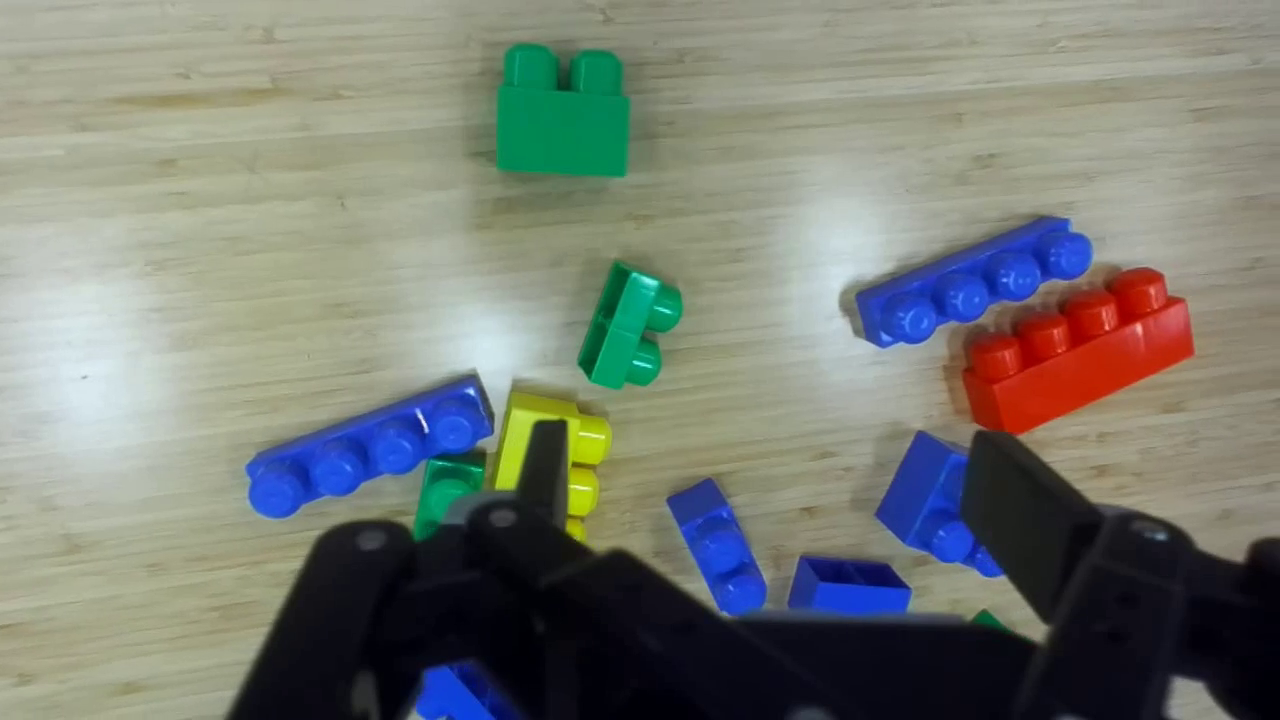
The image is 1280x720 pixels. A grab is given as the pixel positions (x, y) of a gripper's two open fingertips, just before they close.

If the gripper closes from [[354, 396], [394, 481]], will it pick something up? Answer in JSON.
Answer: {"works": true}

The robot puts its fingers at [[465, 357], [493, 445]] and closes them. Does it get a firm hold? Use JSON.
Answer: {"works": false, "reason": "off_balance"}

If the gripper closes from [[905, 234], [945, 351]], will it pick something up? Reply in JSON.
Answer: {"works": true}

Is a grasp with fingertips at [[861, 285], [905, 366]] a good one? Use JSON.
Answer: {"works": false, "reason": "off_balance"}

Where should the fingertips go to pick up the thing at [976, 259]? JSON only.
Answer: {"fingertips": [[945, 338], [990, 211]]}

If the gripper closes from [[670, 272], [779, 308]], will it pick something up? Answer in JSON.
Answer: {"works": false, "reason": "finger_hits_object"}

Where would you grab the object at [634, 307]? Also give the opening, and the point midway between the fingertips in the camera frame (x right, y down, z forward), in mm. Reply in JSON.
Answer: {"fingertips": [[594, 389], [657, 256]], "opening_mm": 83, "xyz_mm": [-9, -22, 410]}

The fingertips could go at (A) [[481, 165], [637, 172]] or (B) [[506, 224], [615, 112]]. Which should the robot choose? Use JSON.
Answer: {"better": "A", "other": "finger_hits_object"}

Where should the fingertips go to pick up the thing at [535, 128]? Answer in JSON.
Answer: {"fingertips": [[479, 106], [643, 120]]}

